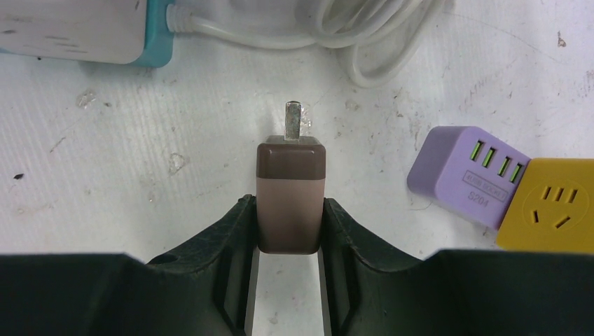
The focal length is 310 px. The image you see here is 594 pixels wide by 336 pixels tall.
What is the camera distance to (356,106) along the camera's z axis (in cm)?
19.2

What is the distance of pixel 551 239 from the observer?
151 millimetres

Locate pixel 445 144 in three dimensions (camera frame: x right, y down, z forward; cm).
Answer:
(9.0, -1.4, 18.1)

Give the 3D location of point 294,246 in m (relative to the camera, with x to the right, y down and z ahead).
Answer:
(0.000, 0.032, 0.121)

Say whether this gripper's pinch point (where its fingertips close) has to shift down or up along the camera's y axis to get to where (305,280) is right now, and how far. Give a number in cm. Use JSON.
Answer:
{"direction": "down", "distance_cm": 5.5}

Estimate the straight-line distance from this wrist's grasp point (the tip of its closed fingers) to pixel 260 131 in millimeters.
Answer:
55

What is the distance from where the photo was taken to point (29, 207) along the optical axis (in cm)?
16.6

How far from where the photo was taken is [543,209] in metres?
0.161

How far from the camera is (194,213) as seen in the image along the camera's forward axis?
0.182m

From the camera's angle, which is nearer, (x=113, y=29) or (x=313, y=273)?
(x=113, y=29)

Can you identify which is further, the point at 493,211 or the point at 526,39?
the point at 526,39

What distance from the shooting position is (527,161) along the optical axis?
0.181 m

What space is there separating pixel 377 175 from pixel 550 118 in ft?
0.452

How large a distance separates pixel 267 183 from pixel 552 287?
0.299 feet

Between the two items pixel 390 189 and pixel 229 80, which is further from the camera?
pixel 390 189

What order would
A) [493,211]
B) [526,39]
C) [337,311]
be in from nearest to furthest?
[337,311], [493,211], [526,39]

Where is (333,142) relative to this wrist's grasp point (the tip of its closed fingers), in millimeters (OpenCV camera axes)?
(28, -34, 42)

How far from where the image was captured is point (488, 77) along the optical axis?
20.5 cm

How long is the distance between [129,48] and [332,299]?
12.8 cm

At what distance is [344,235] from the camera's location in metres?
0.095

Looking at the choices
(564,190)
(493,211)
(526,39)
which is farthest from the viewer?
(526,39)

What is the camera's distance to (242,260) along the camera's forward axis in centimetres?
10.6

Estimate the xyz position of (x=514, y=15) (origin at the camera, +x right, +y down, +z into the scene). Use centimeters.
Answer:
(14.9, -10.3, 20.3)

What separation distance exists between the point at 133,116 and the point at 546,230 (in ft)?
0.753

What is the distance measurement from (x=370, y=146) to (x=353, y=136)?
0.013m

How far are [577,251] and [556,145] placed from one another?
0.115 metres

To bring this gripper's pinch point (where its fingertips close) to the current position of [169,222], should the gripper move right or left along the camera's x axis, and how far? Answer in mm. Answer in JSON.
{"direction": "left", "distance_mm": 71}
